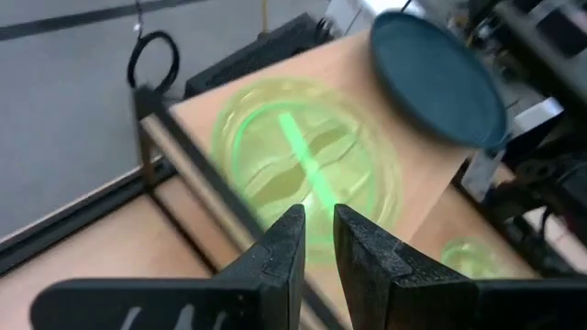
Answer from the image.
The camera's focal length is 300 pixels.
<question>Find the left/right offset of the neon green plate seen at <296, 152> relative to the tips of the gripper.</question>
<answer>Left 1.0 centimeters</answer>
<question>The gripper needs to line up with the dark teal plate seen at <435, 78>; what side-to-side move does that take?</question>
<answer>Right 14.3 centimeters</answer>
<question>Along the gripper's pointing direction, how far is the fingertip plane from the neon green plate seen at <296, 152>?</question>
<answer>12.4 centimeters</answer>
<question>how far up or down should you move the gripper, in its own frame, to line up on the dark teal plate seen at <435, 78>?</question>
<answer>Up 3.7 centimeters</answer>
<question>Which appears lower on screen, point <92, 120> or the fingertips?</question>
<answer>The fingertips</answer>
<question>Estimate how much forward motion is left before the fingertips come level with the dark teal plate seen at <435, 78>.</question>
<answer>24.5 centimeters</answer>
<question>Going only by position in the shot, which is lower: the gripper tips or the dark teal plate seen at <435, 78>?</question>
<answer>The gripper tips</answer>
